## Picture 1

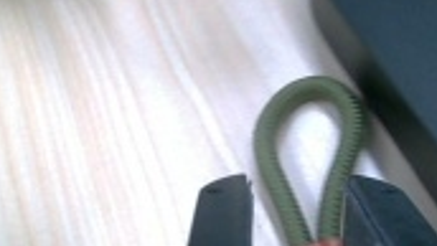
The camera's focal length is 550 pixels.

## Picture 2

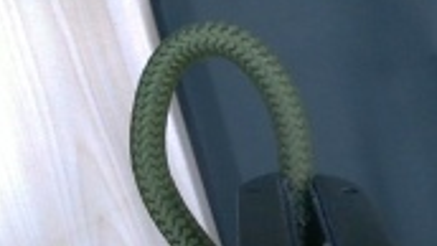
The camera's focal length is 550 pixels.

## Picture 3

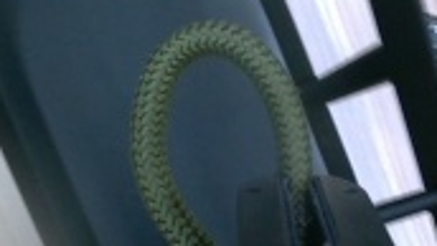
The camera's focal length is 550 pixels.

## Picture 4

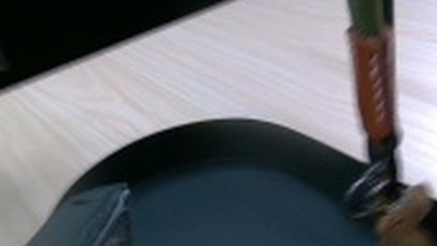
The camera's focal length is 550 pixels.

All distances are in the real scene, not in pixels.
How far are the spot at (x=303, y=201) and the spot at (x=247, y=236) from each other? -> around 3.9 cm
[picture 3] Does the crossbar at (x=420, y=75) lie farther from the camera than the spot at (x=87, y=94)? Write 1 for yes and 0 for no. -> 0
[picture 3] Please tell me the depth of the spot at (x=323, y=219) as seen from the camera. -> around 9.3 cm
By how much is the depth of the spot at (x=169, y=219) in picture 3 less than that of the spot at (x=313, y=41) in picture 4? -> 39.3 cm
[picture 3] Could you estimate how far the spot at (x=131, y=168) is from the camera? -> around 29.8 cm
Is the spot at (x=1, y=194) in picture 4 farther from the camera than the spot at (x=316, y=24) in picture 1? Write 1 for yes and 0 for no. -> 1
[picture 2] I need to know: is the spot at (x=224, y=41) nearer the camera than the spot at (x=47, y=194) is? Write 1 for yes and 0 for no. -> 1
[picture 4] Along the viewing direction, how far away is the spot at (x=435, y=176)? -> around 30.8 cm
